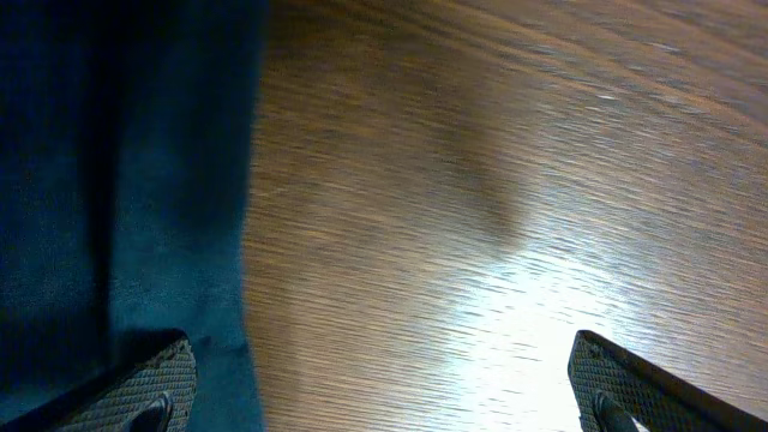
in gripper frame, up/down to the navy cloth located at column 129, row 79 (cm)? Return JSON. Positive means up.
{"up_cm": 6.2}
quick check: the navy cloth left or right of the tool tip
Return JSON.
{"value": "left"}
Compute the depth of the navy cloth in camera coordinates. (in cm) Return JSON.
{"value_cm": 8.7}
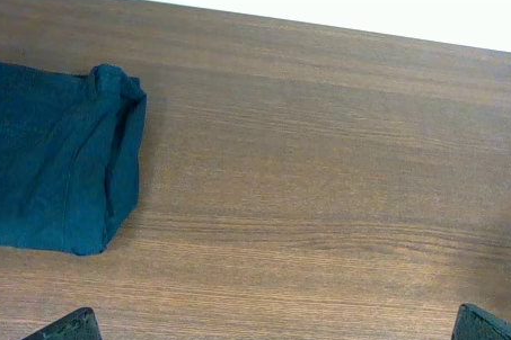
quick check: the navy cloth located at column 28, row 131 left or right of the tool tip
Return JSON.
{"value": "left"}
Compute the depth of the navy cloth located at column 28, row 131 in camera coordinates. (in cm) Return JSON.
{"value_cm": 40.2}
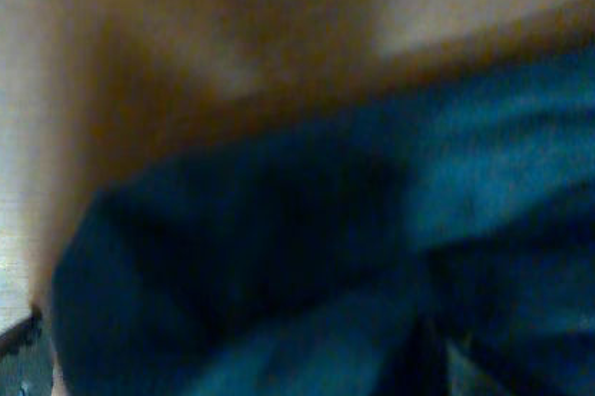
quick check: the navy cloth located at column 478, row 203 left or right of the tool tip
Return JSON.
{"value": "right"}
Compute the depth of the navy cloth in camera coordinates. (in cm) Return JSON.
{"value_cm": 9.5}
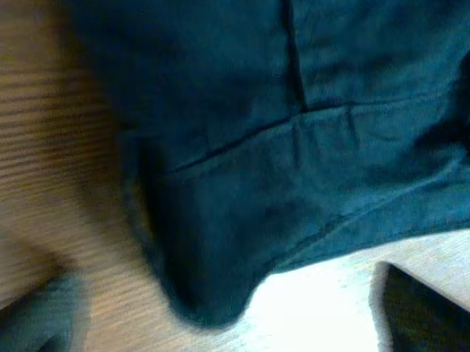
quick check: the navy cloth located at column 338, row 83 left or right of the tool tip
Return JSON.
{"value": "right"}
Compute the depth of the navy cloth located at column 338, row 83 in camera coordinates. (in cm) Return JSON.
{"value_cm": 12.0}
